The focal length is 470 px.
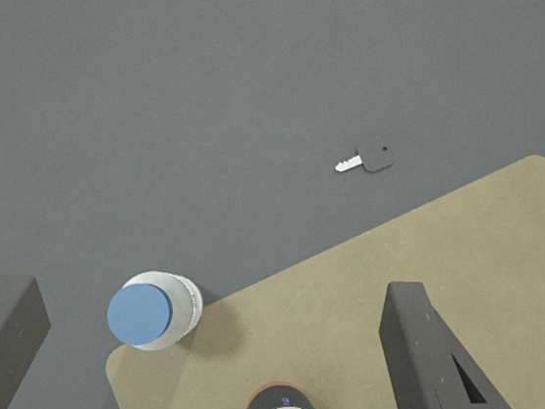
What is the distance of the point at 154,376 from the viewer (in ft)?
1.11

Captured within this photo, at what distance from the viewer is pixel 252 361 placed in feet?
1.13

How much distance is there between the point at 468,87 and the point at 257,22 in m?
0.19

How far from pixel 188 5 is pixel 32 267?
246 mm

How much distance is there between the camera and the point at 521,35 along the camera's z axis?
409 millimetres

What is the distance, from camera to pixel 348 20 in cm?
40.1

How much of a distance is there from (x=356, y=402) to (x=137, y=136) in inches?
10.42

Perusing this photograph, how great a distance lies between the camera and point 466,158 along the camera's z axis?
0.39 metres

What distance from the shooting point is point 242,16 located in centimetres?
39.6

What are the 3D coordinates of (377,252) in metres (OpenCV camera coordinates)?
(0.082, 0.038, 0.366)

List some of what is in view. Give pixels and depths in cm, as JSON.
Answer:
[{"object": "bottle", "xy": [154, 310], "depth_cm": 23.0}, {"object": "key", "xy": [370, 155], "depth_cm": 37.7}]

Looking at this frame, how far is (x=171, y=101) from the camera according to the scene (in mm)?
378

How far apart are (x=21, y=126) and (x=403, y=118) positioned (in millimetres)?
309

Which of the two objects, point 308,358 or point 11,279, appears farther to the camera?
point 308,358

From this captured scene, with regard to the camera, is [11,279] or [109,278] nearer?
[11,279]

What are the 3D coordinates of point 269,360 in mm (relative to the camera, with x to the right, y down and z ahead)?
(-3, 116, 346)

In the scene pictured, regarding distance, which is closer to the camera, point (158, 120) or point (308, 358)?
point (308, 358)

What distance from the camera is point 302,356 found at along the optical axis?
348mm
